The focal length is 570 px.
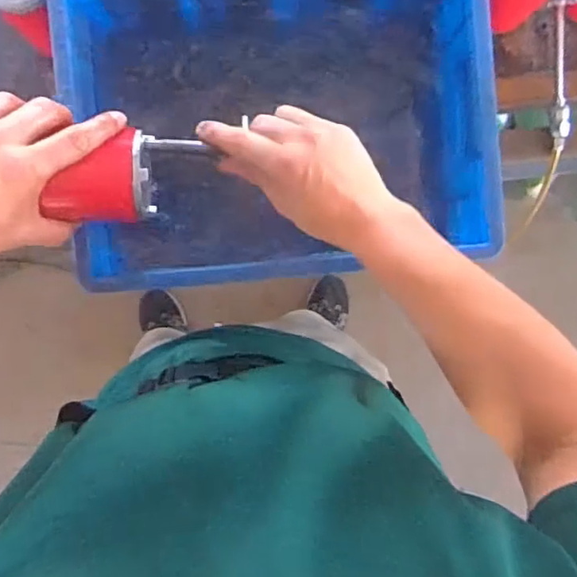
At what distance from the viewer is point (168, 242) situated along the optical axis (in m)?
0.583

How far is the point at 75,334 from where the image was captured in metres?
1.444

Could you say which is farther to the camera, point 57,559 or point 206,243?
point 206,243

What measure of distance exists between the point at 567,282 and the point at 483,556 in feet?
4.502

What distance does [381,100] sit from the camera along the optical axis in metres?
0.602

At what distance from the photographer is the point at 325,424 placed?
0.382 meters

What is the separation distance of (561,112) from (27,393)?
4.341 ft

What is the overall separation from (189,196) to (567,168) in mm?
1138

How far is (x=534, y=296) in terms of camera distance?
1.497 meters

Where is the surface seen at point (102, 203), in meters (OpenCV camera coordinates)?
(-0.148, -0.068, 0.456)

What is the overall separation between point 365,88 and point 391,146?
0.067 m

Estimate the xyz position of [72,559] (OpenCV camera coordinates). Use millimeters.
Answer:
(-105, 132, 281)

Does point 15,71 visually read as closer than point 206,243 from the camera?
No

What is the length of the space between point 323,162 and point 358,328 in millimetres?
984

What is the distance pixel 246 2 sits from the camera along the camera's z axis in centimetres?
57.7

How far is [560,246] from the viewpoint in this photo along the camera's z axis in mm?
1457

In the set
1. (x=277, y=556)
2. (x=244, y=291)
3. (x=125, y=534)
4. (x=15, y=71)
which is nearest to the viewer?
(x=277, y=556)

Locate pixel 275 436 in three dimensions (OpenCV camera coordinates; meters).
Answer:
(-0.009, 0.098, 0.378)

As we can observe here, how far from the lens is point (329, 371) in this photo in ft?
1.507

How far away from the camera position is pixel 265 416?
1.326ft

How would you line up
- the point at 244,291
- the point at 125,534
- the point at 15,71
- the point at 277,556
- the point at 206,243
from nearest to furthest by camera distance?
the point at 277,556, the point at 125,534, the point at 206,243, the point at 15,71, the point at 244,291

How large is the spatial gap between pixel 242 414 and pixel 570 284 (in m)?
1.331

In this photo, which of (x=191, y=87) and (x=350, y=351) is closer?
(x=191, y=87)
